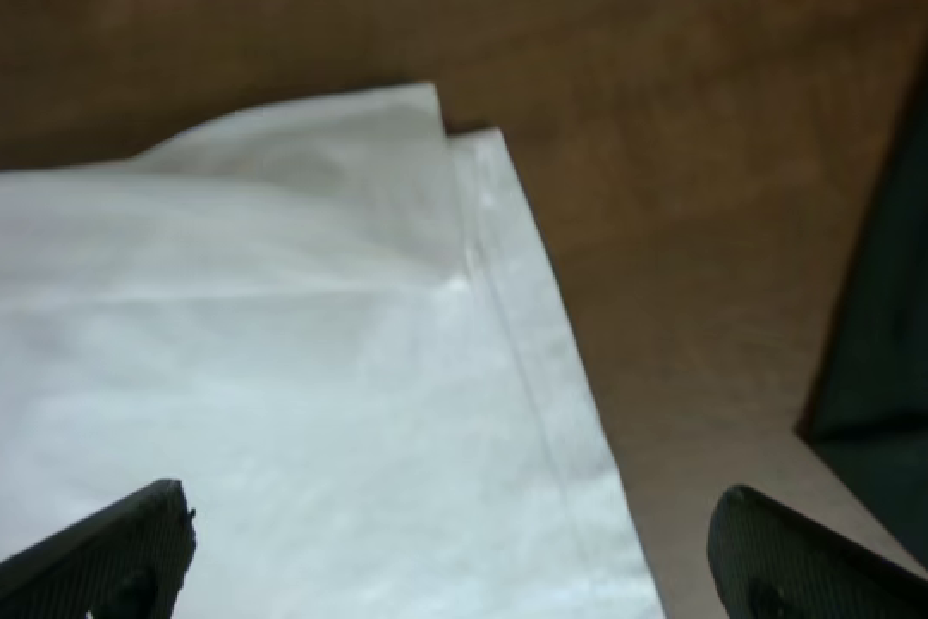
To reach the dark garment at (904, 432), the hand has to go right.
The forward offset of the dark garment at (904, 432) from the gripper's fingertips along the gripper's pointing direction is seven centimetres.
